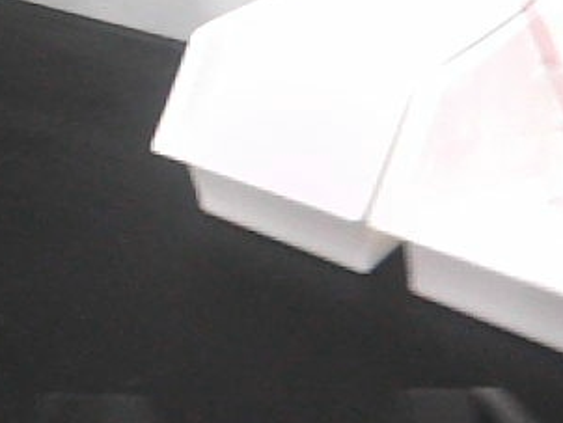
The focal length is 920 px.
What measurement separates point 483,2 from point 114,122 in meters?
0.297

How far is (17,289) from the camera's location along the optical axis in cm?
54.0

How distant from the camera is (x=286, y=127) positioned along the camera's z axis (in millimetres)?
507

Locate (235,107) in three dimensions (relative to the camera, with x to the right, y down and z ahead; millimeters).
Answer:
(-27, -61, 541)

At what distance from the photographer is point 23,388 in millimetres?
465

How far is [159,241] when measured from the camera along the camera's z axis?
22.58 inches

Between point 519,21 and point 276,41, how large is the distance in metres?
0.157

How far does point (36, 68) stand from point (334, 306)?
459 mm

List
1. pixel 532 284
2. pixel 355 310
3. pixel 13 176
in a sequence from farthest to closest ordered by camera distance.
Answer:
pixel 13 176 > pixel 355 310 > pixel 532 284

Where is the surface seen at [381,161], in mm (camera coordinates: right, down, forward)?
(50, -25, 464)

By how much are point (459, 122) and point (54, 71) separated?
47.0 cm

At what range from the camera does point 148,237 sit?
0.579 meters

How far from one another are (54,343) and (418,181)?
21.1 cm

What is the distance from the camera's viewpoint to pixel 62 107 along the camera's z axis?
2.507ft

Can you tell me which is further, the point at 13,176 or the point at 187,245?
the point at 13,176

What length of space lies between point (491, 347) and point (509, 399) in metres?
0.037

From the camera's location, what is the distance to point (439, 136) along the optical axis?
1.519 ft

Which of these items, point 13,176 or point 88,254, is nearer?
point 88,254

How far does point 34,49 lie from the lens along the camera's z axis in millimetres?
880

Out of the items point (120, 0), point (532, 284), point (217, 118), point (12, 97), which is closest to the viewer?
point (532, 284)

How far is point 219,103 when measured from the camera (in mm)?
557

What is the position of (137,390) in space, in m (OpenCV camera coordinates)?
(-0.071, 0.089, 0.455)

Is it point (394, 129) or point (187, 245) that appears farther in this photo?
point (187, 245)
